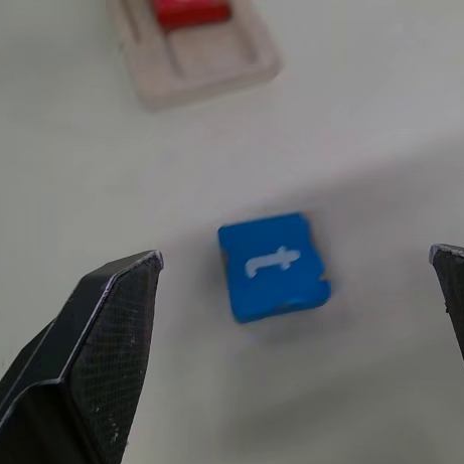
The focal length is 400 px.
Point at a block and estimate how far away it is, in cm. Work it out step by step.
Position in the image: (273, 268)
Opposite edges: (264, 218), (284, 314)
Apparent size = √((284 - 264)² + (314 - 218)²) = 98 px
Real size ≈ 3.1 cm
Distance = focal length × real size / apparent size = 400 × 3.1 / 98 = 12.7 cm
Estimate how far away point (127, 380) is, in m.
0.07
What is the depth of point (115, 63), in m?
0.16
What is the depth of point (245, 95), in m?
0.16
